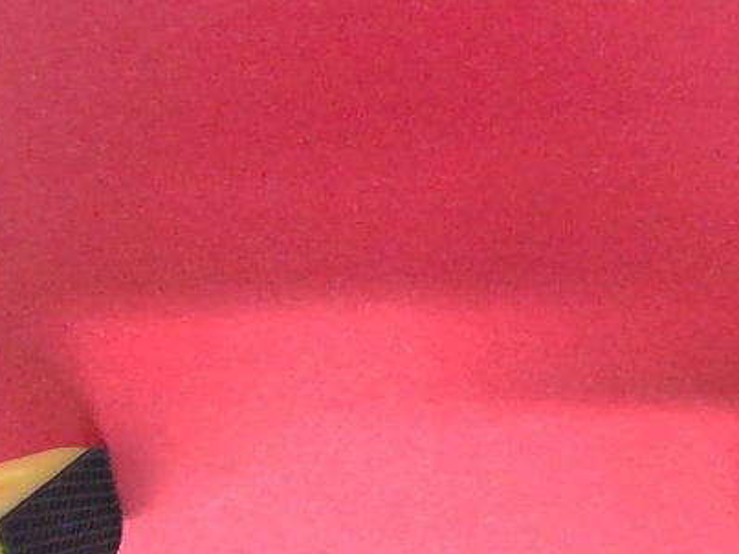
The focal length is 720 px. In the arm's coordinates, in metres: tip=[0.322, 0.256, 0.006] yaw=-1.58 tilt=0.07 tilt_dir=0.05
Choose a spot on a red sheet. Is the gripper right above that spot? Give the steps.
Red sheet: at (430, 155)
Going straight down, the gripper lands at: (446, 479)
Error right in the picture ≈ -0.001 m
Error up in the picture ≈ 0.045 m
Picture right, in the arm's axes = (cos(yaw), sin(yaw)) = (cos(-1.58), sin(-1.58)) = (-0.009, -1.000)
Picture up, in the arm's axes = (-sin(yaw), cos(yaw)) = (1.000, -0.009)
Move = error right * picture right + error up * picture up = -0.001 * (-0.009, -1.000) + 0.045 * (1.000, -0.009) = (0.045, 0.001) m
Target = tip + move = (0.322, 0.256) + (0.045, 0.001) = (0.367, 0.257) m
Length of the move = sqrt(0.045^2 + 0.001^2) = 0.045 m
Lined up (within 0.02 m)? 0.045 >= 0.02, so no
